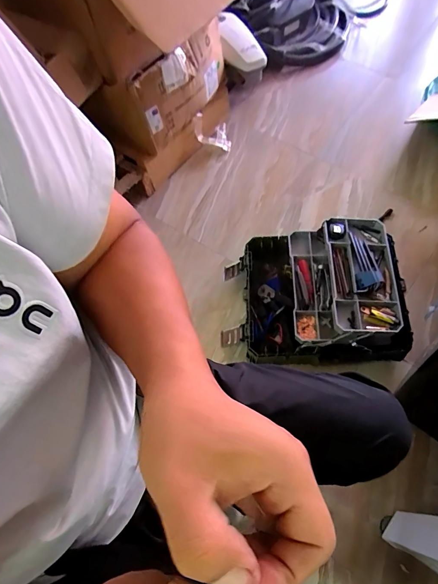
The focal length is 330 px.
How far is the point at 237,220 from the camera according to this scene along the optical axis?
147.5 cm

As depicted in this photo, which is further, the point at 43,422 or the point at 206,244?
the point at 206,244

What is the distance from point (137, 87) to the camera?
1247 millimetres

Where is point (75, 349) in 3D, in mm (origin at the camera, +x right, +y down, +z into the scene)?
(-102, 47, 254)

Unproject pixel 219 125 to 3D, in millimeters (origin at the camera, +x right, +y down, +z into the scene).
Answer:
(25, -611, 1531)

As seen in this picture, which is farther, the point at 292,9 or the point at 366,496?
the point at 292,9

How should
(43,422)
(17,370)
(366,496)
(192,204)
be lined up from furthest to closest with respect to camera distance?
(192,204) → (366,496) → (43,422) → (17,370)

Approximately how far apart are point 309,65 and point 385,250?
1290 mm

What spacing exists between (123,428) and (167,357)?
0.514 ft

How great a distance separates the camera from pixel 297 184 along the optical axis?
4.771ft

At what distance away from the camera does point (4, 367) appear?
8.01 inches

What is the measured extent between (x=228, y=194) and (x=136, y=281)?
1.337m

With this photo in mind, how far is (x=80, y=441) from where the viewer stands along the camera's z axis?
259mm

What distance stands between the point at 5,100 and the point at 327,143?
1593 millimetres

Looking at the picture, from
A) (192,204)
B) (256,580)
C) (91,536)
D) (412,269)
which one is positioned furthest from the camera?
(192,204)

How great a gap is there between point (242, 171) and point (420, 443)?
49.69 inches

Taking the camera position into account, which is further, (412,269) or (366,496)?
(412,269)

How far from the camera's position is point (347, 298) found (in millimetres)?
905

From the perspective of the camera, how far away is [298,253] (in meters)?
1.091

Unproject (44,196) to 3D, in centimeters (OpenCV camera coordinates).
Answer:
(-9.8, -4.8, 22.9)

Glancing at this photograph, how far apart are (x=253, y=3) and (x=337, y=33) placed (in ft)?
1.321

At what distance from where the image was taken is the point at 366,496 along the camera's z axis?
0.798 meters

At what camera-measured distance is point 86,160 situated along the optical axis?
0.264 meters
